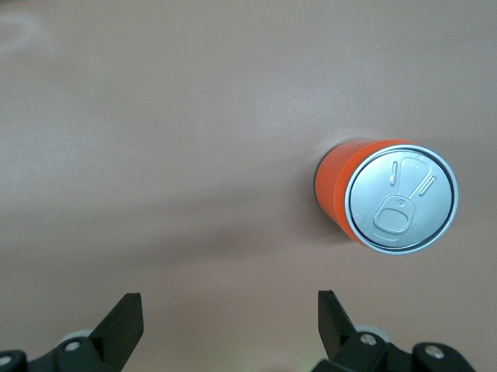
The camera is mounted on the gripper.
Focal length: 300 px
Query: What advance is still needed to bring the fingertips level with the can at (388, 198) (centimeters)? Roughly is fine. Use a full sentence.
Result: Measured along the approach axis, the fingertips are short of the can at (388, 198) by 28 centimeters.
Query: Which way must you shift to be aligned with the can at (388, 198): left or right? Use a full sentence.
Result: To reach the can at (388, 198), the hand has to go right.
